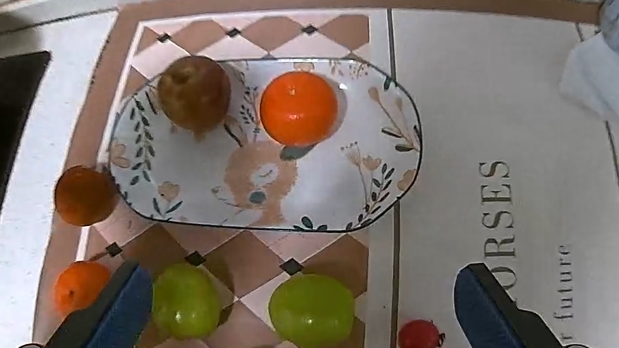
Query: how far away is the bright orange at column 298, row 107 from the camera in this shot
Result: 33.0 centimeters
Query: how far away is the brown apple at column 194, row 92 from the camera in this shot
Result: 34.0 centimeters
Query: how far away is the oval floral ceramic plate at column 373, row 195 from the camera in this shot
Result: 33.7 centimeters
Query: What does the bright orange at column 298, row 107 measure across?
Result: 6.8 centimeters
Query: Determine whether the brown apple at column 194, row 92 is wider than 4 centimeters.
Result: yes
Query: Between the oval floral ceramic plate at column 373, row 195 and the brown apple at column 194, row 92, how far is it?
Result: 16.9 centimeters
